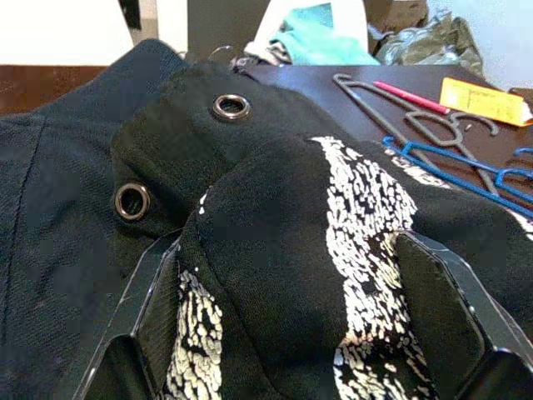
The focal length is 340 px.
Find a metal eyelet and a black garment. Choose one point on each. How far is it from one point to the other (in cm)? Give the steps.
Metal eyelet: pixel (132, 197), depth ≈ 11.8 cm
Black garment: pixel (286, 204), depth ≈ 9.9 cm
Gap in the image plane ≈ 5.3 cm
Depth gap = 11.8 - 9.9 = 1.9 cm
Straight-line distance = sqrt(gap in the image plane^2 + depth gap^2) = sqrt(5.3^2 + 1.9^2) = 5.6 cm
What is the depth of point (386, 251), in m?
0.110
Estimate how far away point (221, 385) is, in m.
0.090
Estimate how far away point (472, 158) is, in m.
0.413
